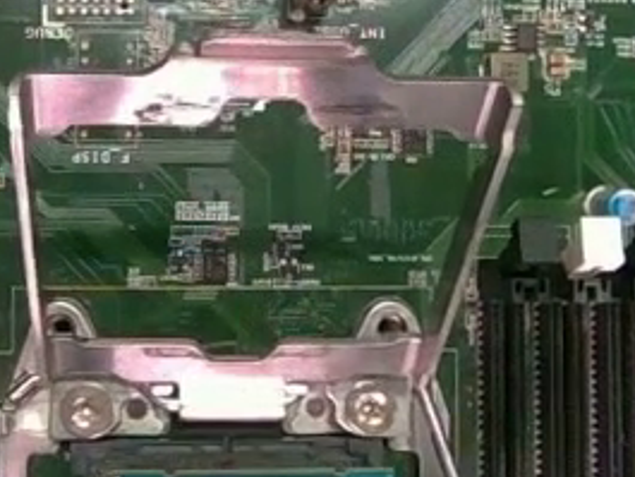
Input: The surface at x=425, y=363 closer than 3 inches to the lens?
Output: nope
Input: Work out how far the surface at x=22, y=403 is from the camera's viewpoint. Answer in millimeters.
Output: approx. 153 millimeters
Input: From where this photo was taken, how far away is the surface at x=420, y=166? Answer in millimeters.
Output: approx. 169 millimeters
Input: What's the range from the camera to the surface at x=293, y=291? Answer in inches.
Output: approx. 6 inches
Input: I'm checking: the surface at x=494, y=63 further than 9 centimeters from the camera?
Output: yep
